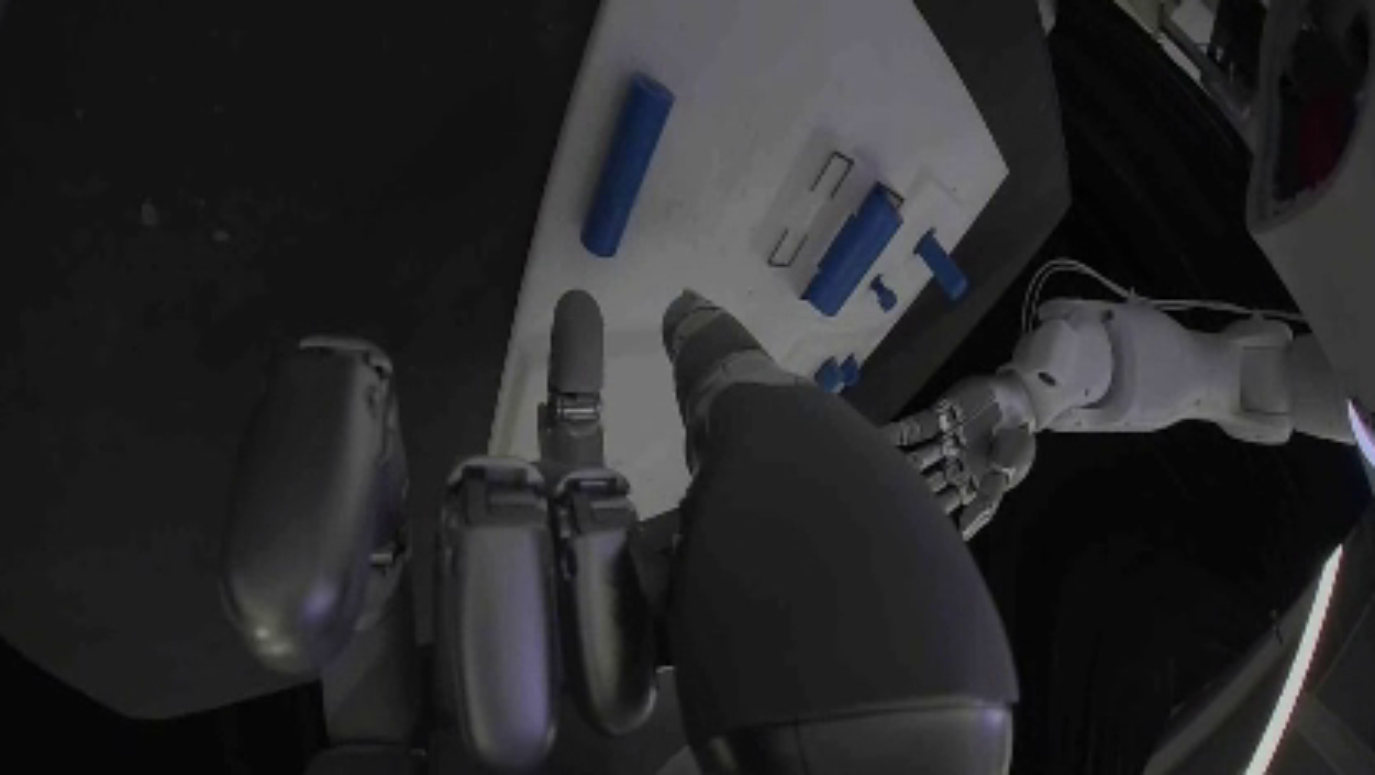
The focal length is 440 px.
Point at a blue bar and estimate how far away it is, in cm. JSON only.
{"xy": [865, 235], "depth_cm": 20.4}
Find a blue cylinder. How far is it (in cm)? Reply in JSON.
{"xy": [647, 107], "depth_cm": 12.1}
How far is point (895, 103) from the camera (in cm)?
18.6
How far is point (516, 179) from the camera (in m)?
0.136
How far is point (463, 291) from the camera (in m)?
0.155
